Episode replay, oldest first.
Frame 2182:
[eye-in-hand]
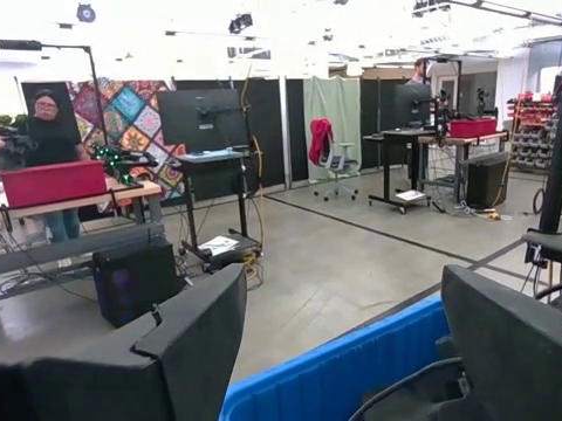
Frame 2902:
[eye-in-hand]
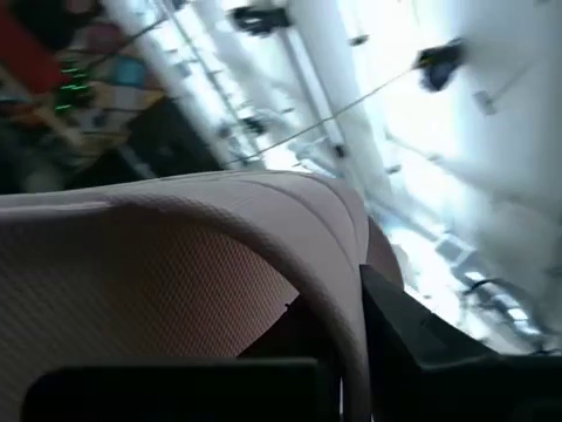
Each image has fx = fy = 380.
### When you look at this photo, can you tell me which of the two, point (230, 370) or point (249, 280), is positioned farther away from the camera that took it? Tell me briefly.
Probably point (249, 280).

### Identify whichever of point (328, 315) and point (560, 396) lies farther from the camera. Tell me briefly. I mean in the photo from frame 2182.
That's point (328, 315).

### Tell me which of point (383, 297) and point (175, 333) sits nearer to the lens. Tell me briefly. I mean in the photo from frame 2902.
Point (383, 297) is closer to the camera.

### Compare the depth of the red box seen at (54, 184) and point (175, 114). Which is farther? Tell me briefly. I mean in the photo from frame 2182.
That's point (175, 114).

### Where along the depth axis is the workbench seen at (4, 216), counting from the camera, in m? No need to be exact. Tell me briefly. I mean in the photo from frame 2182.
2.4 m, roughly.

